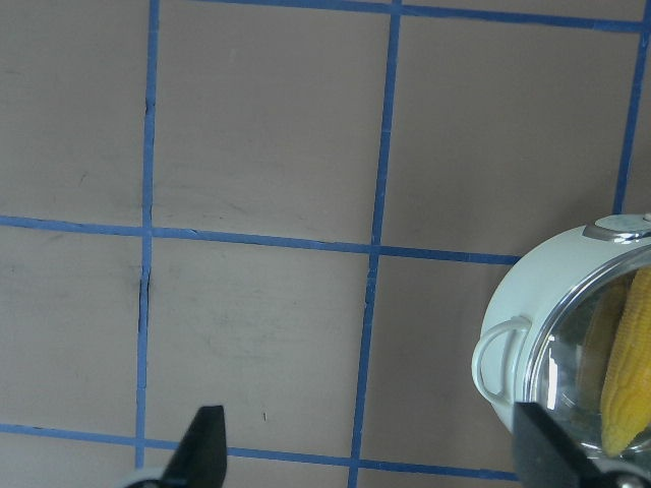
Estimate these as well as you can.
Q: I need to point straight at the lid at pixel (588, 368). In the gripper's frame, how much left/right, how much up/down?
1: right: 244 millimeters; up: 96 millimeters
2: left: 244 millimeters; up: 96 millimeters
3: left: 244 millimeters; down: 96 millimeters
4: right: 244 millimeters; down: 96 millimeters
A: 4
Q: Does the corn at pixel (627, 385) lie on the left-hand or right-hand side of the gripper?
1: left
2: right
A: 2
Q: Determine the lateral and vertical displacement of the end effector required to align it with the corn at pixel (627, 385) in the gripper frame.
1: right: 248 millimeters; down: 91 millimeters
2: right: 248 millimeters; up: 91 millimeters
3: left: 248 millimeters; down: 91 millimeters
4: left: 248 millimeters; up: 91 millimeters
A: 1
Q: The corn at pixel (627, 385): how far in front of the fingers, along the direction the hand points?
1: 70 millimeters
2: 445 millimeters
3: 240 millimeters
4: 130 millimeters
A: 3
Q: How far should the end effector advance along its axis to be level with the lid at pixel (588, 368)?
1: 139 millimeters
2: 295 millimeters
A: 2
